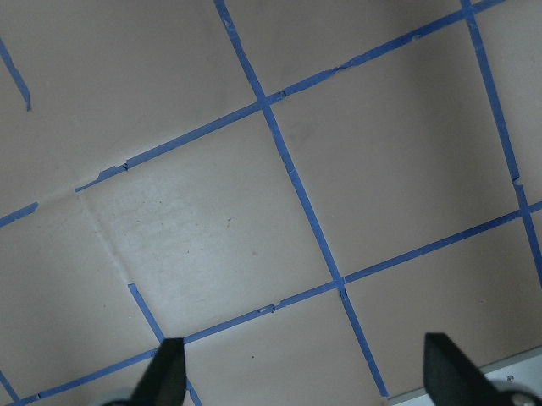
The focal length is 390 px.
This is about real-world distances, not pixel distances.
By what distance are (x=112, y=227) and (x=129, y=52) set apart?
0.208m

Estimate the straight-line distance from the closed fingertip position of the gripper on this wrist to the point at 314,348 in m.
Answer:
0.391

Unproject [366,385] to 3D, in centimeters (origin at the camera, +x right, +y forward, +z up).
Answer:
(12.4, 53.8, -25.5)

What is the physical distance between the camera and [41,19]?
1.394 ft

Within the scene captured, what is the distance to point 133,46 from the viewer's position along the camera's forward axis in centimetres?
43.0

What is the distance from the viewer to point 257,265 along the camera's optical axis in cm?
49.4

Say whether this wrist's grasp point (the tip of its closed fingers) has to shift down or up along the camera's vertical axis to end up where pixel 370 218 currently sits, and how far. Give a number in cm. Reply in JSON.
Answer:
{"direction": "up", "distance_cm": 3.8}

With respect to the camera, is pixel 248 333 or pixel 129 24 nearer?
pixel 129 24

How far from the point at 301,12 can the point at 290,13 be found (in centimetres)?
1.3

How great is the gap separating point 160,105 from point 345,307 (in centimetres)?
33.8

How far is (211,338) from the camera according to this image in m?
0.522

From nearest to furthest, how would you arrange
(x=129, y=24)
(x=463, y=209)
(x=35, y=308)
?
(x=129, y=24) < (x=463, y=209) < (x=35, y=308)

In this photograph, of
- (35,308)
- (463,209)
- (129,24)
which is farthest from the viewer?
(35,308)

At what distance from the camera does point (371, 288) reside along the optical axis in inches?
19.68

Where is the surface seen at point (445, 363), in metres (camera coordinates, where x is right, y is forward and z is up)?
(0.055, 0.127, -0.053)

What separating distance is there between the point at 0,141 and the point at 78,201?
112 mm

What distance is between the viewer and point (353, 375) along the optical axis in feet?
1.750

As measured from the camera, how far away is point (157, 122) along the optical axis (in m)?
0.451

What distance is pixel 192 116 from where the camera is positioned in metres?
0.448

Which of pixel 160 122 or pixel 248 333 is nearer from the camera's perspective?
pixel 160 122

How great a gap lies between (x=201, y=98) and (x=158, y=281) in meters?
0.237

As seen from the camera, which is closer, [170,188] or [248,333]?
[170,188]

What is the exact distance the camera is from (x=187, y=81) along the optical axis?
0.439 meters

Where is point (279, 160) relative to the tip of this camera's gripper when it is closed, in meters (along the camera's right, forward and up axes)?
(-0.006, 0.300, 0.107)

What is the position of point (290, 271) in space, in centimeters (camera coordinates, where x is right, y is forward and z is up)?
(1.9, 49.6, -9.1)

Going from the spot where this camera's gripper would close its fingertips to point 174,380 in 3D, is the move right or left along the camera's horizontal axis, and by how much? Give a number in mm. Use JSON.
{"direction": "left", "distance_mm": 45}

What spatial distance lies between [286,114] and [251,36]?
0.301 feet
